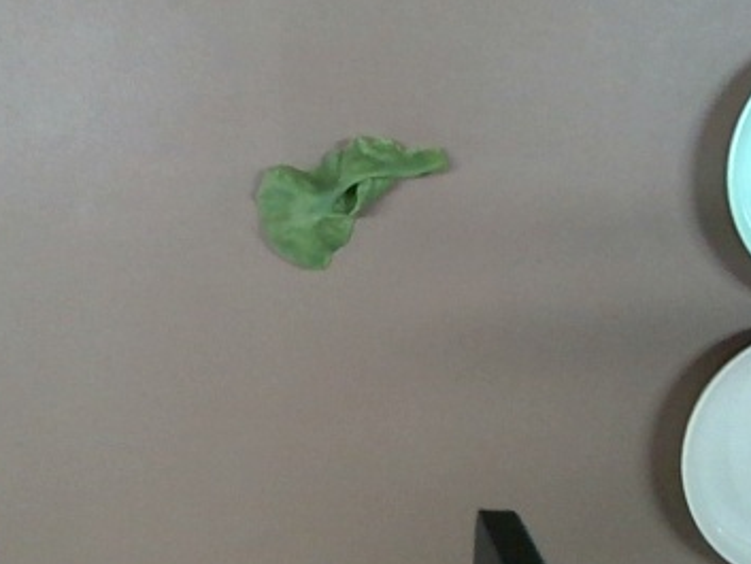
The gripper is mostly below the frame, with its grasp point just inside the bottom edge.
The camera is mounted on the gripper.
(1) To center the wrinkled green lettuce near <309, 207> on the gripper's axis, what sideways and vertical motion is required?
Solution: 2.7 cm to the right; 4.7 cm up.
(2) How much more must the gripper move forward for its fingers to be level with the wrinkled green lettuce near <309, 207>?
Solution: Approx. 42.2 cm.
